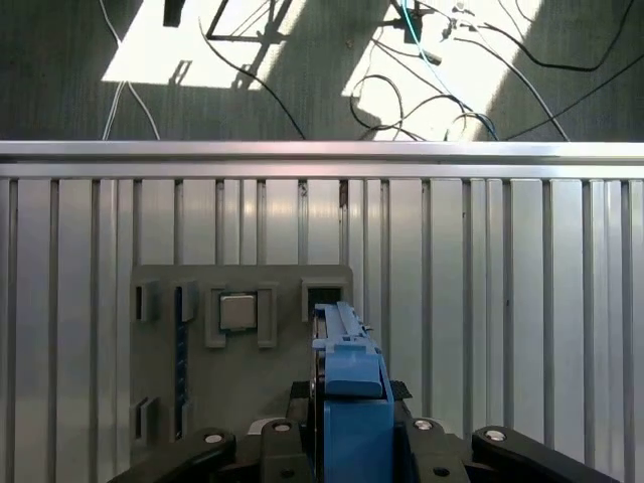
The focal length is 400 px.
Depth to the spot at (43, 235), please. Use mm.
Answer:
roughly 382 mm
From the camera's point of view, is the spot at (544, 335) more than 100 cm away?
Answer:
no
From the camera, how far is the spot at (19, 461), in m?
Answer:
roughly 0.378 m
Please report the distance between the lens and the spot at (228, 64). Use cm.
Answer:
roughly 123.4 cm
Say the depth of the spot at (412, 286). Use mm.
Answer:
roughly 387 mm
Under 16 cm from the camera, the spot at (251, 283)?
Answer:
no
